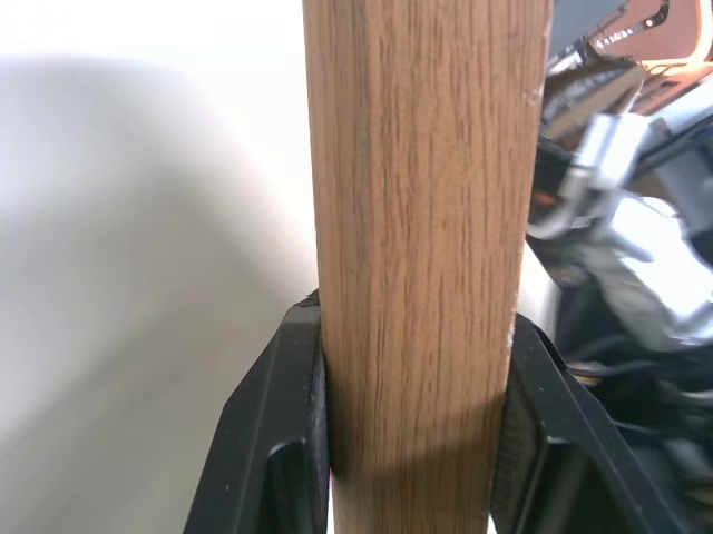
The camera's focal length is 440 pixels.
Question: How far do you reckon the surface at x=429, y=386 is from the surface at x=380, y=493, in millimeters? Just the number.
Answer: 22

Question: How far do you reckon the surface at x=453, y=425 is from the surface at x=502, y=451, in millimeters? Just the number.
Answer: 9

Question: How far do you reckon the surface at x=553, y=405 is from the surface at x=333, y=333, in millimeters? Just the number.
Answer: 32

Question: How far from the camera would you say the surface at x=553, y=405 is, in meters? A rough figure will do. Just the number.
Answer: 0.06

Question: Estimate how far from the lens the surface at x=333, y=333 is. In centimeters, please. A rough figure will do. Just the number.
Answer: 7

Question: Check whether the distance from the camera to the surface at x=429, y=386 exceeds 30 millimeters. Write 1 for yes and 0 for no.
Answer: 1

